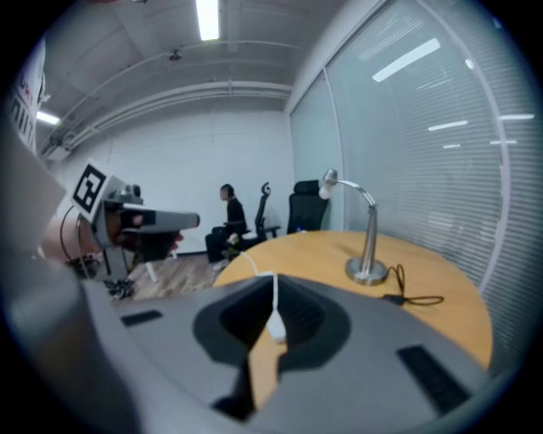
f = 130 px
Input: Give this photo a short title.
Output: Gripper at a round office table
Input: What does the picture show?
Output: A fisheye view past gripper jaws shows a wooden table with a silver desk lamp, a white cable held between the jaws, another hand-held device on the left, and a person in dark clothes sitting in the background.
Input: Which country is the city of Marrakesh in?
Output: Morocco
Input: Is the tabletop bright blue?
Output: No, it's light wood-coloured.
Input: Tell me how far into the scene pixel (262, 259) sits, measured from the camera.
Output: 0.6 m
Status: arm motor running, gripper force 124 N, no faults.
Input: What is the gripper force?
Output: 124 N
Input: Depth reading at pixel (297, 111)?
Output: 1.6 m
